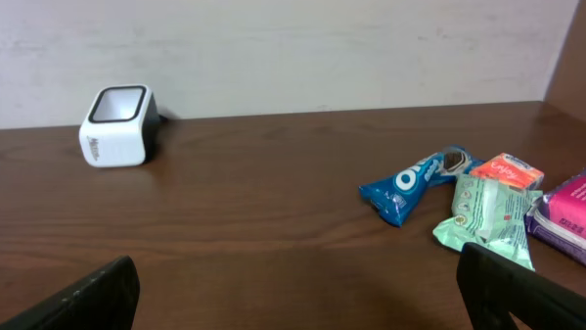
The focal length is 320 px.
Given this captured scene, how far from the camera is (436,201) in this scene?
38.2 cm

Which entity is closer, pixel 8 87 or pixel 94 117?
pixel 94 117

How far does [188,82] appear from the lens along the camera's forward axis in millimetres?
560

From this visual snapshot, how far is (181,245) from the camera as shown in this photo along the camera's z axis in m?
0.330

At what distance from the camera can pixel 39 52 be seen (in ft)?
1.684

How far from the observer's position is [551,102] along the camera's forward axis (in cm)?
62.2

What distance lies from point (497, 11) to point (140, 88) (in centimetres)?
61.4

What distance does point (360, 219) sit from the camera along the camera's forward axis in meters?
0.358

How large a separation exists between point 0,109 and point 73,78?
157 mm

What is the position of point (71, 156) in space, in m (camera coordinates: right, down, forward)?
(-0.349, -0.014, 0.493)

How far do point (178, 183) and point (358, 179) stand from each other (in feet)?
0.791

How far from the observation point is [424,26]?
546mm

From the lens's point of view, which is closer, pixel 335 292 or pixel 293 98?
pixel 335 292

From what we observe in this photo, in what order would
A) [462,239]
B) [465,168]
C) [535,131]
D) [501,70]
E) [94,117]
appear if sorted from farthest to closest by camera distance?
[501,70], [535,131], [94,117], [465,168], [462,239]

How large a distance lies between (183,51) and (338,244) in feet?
1.350

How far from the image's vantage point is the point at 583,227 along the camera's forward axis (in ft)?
0.934

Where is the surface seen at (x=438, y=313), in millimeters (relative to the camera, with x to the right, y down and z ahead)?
(119, 122, 260)

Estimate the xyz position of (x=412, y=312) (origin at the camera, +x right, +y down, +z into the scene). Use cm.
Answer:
(9.8, 12.1, 26.1)

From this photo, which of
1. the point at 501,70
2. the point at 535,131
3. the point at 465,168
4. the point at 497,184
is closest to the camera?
the point at 497,184

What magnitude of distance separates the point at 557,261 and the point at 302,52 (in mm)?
446

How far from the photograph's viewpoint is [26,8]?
0.478 meters

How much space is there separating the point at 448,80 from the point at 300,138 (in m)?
0.315

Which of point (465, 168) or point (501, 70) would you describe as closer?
point (465, 168)
